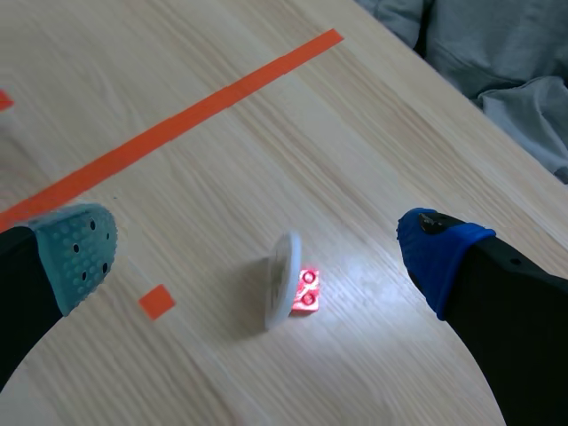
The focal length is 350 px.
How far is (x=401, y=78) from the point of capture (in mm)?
407

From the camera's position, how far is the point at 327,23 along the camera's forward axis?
41.8 cm

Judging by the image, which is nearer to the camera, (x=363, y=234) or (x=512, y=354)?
(x=512, y=354)

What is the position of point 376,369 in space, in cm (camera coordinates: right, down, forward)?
(6.8, 12.4, 27.0)

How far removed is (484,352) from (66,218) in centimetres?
10.6

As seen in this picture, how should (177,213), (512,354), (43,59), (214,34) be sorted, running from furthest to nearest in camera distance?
(214,34)
(43,59)
(177,213)
(512,354)

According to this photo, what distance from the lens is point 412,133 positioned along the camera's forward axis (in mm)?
376

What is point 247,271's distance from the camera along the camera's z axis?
0.914ft

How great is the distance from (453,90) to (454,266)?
399 millimetres

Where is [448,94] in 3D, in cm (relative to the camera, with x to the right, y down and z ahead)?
(19.1, -14.0, 41.4)

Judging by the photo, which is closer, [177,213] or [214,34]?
[177,213]

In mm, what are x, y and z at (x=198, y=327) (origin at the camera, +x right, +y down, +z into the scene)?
(-67, 86, 255)

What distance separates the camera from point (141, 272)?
26.1 centimetres

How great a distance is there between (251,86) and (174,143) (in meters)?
0.10

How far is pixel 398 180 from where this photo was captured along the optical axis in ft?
1.14

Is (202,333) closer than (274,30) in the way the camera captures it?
Yes

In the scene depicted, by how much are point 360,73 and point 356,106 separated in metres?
0.05

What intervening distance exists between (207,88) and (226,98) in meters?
0.02

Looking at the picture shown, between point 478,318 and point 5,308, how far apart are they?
0.10 meters

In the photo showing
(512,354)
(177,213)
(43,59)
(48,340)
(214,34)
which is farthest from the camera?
(214,34)

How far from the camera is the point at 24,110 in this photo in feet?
0.95

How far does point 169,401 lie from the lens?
0.763 ft

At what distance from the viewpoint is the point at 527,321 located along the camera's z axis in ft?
0.22
